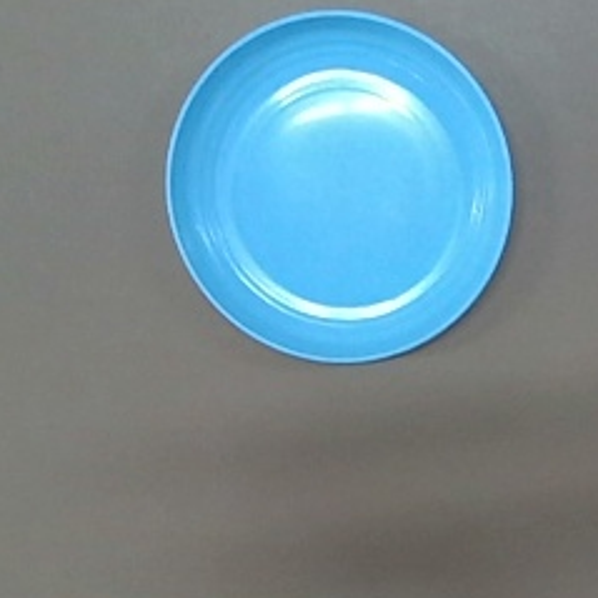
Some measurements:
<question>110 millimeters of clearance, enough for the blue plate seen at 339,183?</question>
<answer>Nope</answer>
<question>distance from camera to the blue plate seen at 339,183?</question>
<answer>Roughly 568 millimeters.</answer>
